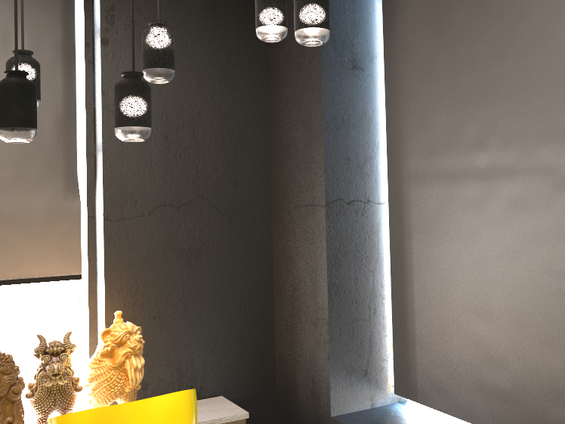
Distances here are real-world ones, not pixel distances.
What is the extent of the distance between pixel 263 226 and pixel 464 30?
1819 millimetres

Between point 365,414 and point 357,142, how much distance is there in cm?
158

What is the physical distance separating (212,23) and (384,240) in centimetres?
176

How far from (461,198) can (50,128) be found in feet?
7.97

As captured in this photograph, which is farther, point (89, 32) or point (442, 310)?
point (89, 32)

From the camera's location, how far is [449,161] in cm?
355

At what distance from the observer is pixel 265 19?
249 cm

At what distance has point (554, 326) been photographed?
9.78ft

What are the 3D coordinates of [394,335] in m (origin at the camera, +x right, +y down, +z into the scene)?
(0.67, 0.74, 4.03)

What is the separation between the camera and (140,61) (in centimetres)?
405

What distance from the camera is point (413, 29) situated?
376 centimetres

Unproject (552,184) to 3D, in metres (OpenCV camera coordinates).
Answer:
(1.21, -0.12, 2.96)

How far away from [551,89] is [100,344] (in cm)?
255

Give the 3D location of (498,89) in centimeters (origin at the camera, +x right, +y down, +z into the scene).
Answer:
(106, -60, 321)

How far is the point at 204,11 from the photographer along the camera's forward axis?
13.9ft

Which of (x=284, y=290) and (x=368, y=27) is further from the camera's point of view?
(x=284, y=290)

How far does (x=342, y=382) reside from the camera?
392 cm

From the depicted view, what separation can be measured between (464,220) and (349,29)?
135cm

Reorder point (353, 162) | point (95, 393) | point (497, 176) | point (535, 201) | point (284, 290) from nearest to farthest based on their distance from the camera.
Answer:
point (535, 201) → point (497, 176) → point (95, 393) → point (353, 162) → point (284, 290)

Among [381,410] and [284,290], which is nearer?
[381,410]

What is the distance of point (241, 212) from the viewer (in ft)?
14.3

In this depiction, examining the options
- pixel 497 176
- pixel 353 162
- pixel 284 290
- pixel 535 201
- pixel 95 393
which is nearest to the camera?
pixel 535 201

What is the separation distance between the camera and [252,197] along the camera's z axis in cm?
440
